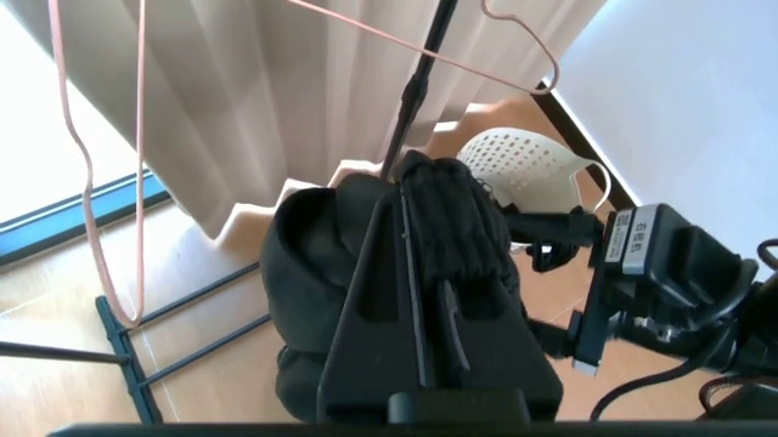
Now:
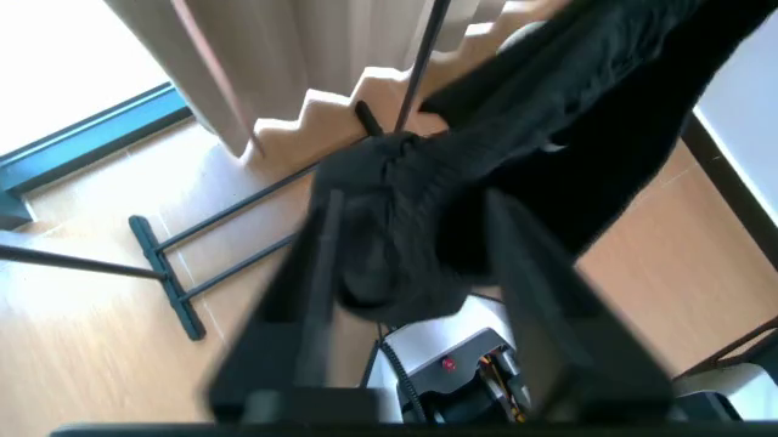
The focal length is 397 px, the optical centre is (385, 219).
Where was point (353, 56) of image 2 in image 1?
[330, 150]
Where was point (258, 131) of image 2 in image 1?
[235, 215]
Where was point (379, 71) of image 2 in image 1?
[355, 163]
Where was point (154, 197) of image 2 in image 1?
[126, 276]
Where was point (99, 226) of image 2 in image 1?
[63, 306]
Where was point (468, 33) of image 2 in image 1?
[436, 130]
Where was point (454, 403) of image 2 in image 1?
out of view
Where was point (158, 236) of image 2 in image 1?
[126, 315]
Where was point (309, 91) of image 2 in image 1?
[288, 180]
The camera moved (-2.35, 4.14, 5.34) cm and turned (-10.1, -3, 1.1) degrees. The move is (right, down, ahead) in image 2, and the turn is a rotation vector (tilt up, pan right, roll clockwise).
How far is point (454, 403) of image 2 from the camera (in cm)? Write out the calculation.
In image 1: out of view, so can't triangulate
Estimated depth ≈ 94.4 cm
